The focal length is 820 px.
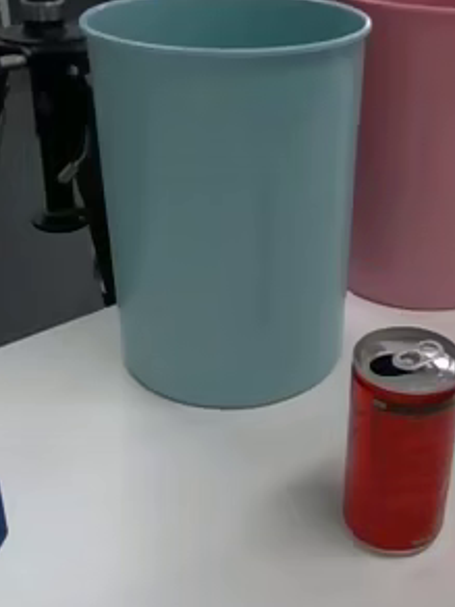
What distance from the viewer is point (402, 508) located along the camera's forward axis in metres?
0.385

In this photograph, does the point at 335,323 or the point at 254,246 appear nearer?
the point at 254,246

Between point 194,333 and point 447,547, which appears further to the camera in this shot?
point 194,333

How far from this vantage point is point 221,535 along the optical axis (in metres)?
0.422

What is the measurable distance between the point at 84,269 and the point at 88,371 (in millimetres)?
2075

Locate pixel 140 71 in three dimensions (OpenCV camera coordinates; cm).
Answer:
(-4.3, -11.5, 40.5)

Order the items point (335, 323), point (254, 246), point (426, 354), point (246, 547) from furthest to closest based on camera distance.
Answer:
1. point (335, 323)
2. point (254, 246)
3. point (246, 547)
4. point (426, 354)

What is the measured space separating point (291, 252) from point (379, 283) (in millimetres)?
166

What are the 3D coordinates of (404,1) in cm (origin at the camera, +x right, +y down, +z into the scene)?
(13.8, -23.8, 61.8)

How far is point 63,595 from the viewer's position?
0.394 meters

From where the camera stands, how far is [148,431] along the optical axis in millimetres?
496

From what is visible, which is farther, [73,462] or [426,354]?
[73,462]

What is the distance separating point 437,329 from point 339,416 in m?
0.129

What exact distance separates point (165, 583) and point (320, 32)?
0.332 meters

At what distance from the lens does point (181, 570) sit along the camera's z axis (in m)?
0.403

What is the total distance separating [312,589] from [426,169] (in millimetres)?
290

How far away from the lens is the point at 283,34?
52.1cm

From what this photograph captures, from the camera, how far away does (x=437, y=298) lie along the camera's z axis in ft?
1.968

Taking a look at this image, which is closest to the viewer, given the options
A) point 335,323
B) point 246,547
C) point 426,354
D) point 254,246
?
point 426,354

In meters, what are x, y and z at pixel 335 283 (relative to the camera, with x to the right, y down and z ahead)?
(0.067, -0.012, 0.503)

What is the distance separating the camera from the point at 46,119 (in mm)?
889

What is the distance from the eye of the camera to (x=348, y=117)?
1.472 feet

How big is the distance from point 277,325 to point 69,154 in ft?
1.673
